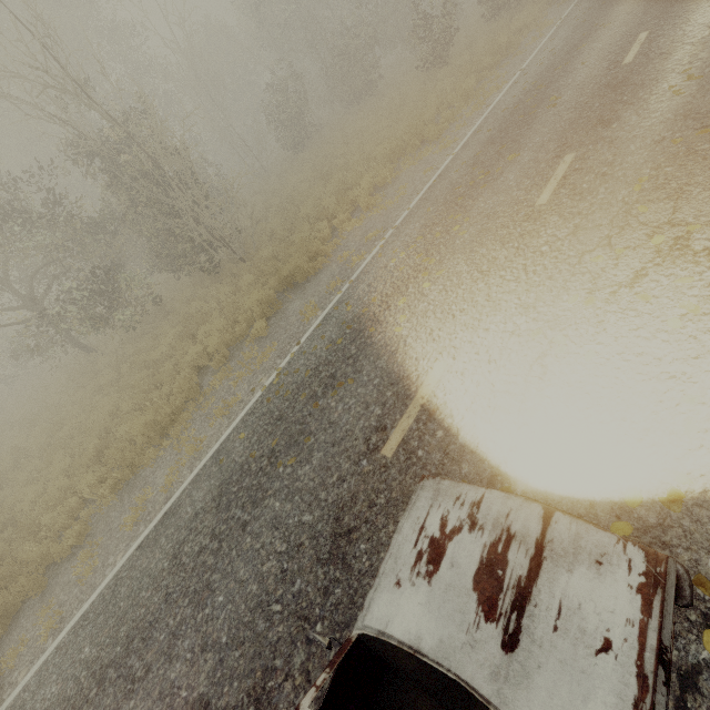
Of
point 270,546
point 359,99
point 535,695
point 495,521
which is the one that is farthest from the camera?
point 359,99

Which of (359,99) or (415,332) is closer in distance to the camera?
(415,332)

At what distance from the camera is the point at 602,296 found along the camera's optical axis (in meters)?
4.21

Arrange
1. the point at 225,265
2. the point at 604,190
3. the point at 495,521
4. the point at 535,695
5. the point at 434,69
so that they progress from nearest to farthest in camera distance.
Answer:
the point at 535,695 → the point at 495,521 → the point at 604,190 → the point at 225,265 → the point at 434,69

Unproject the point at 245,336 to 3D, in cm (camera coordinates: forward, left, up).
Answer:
(976, 300, 50)

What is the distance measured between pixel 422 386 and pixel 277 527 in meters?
2.60

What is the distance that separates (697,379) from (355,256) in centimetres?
707

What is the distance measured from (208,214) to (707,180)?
1198 centimetres

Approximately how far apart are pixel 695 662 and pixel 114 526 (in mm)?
8553

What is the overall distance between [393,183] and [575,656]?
1201 cm

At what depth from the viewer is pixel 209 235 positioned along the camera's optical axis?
41.3 feet

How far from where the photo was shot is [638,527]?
2.74 metres

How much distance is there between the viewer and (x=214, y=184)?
22.5m

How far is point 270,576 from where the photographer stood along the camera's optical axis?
411cm

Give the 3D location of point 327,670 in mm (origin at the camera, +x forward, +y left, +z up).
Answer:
(2166, 166, -1926)

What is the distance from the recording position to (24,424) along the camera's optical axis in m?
15.8

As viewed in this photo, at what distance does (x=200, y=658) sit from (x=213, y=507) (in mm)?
1928

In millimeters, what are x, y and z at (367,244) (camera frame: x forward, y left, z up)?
(9438, -339, 2934)

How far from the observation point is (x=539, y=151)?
7.23m

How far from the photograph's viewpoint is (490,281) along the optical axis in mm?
5418

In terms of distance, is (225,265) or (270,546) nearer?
(270,546)

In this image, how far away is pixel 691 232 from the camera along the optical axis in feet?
13.7

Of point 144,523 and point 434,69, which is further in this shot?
point 434,69
